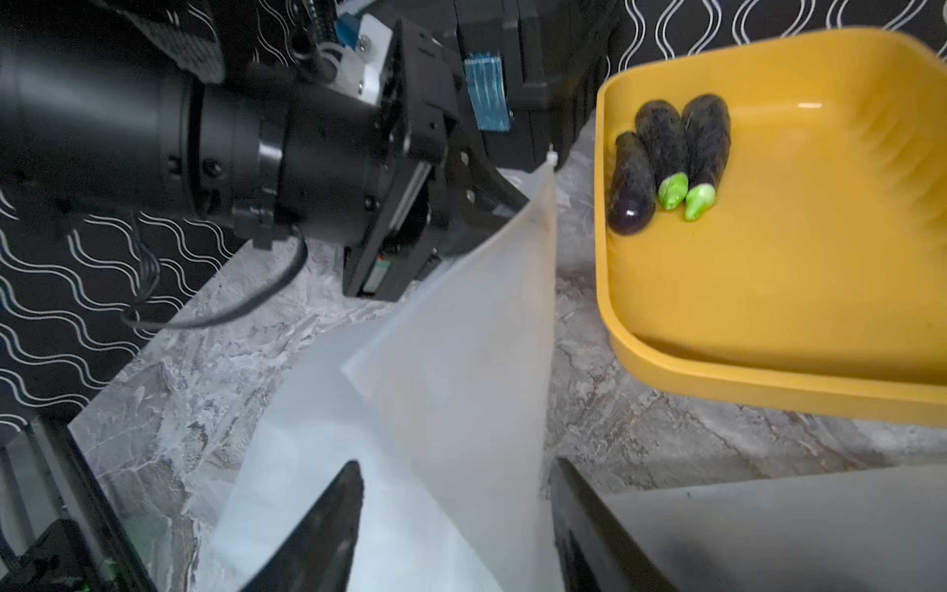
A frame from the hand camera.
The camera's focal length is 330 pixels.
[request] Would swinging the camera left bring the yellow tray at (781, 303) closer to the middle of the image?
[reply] no
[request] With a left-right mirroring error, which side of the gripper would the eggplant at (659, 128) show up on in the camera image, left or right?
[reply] left
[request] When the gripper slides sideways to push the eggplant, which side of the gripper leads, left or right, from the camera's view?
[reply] right
